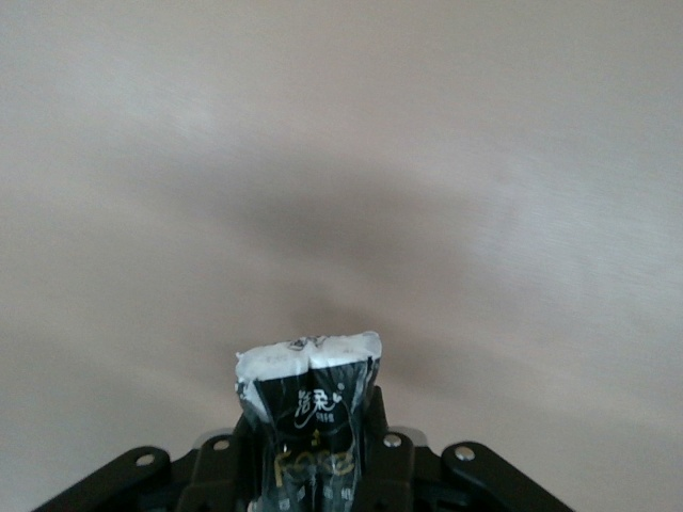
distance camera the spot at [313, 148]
Roughly 20.7 centimetres
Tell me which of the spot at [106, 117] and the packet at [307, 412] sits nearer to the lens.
The packet at [307, 412]
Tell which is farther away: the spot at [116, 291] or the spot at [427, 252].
The spot at [116, 291]
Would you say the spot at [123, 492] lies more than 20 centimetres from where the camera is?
No
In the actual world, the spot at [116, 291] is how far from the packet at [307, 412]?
Roughly 16.7 centimetres
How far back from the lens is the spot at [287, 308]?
Roughly 21.8 centimetres
